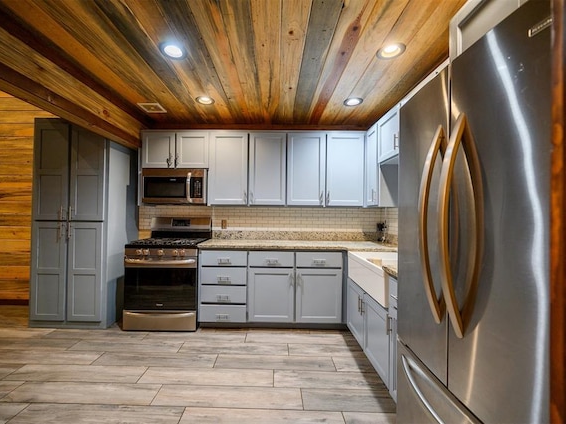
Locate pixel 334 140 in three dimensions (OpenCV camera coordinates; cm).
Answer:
(60, -84, 331)

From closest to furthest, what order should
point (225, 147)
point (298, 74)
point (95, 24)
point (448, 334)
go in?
point (448, 334)
point (95, 24)
point (298, 74)
point (225, 147)

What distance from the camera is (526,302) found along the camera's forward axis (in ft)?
2.24

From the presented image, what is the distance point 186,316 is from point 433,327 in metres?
2.54

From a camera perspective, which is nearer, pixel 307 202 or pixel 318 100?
pixel 318 100

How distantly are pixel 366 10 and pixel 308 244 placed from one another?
7.27 ft

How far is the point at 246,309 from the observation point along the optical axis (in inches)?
118

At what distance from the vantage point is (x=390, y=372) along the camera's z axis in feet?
5.98

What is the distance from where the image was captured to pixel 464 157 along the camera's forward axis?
0.86 m

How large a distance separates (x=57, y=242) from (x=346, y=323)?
10.6 ft

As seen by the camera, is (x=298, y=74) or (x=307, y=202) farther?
(x=307, y=202)

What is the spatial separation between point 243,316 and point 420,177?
2.43 metres

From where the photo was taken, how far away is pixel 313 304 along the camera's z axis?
3.02 meters

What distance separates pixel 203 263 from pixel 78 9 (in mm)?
2268

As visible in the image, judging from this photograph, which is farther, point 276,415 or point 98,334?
point 98,334

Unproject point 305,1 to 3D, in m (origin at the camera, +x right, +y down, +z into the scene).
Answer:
(0.11, -1.09, 1.45)

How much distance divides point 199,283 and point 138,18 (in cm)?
237

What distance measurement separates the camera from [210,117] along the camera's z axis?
10.6 ft

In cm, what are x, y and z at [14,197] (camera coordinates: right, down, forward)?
(-353, -19, 350)

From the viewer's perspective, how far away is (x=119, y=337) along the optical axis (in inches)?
108

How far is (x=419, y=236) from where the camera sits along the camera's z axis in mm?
1049

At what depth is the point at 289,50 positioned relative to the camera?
188cm

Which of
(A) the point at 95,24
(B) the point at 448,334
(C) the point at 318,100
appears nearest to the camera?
(B) the point at 448,334
